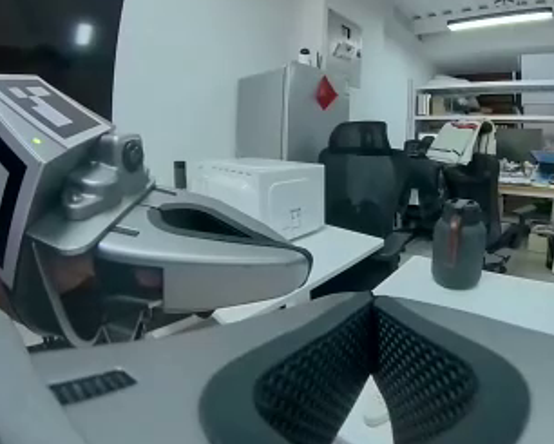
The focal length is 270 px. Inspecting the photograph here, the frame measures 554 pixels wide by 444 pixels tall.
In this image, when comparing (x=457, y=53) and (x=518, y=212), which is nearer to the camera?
(x=518, y=212)

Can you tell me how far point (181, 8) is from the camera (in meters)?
1.359

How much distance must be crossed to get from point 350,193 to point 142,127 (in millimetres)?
1165

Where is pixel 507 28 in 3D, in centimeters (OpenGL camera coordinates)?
(288.6, 251.1, -210.0)

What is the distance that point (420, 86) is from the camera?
2.993 meters

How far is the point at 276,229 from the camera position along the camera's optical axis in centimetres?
90.4

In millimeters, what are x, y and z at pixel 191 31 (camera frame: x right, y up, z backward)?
(-585, 1065, -1438)

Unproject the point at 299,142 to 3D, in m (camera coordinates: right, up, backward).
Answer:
(0.107, 0.418, -1.428)

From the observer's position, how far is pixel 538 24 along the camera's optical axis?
176.3cm

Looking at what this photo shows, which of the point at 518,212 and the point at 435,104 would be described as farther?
the point at 435,104

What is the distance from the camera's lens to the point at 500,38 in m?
2.240

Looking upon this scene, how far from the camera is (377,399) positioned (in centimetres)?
35.4

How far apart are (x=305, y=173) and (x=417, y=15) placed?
355.6cm

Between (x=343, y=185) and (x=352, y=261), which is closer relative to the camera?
(x=352, y=261)

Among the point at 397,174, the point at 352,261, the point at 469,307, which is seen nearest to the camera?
the point at 469,307

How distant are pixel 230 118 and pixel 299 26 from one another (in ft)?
3.153

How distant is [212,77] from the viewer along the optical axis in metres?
1.598

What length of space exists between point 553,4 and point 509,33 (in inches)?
29.32

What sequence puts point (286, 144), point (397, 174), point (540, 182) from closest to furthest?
1. point (397, 174)
2. point (286, 144)
3. point (540, 182)

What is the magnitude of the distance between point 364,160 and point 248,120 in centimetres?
75.5

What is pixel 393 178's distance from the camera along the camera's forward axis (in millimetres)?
1211

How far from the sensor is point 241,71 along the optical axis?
1.695 meters

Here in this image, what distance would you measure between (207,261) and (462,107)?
178.70 inches
